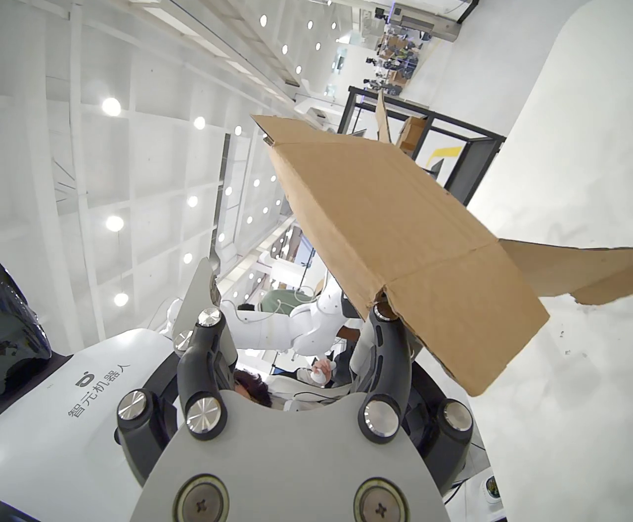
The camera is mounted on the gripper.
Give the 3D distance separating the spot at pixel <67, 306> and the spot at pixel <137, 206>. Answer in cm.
approx. 155.7 cm
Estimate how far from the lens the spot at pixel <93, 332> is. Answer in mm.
approx. 3296 mm
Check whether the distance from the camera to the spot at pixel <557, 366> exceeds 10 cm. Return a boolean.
true
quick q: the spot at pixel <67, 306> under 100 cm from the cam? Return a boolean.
false
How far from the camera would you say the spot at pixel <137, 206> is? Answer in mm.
approx. 3426 mm
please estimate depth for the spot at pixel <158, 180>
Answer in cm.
approx. 360.7 cm
